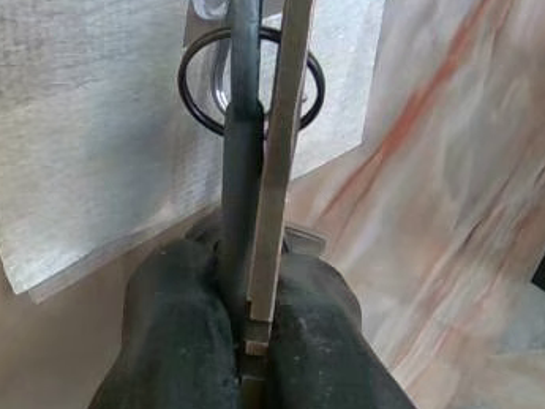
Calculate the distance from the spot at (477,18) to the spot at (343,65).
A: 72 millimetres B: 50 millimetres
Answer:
A
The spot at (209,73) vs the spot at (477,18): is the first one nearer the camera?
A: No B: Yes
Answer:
B
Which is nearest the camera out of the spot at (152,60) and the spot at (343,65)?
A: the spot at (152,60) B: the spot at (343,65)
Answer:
A
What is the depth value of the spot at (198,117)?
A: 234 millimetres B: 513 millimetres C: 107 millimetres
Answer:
C
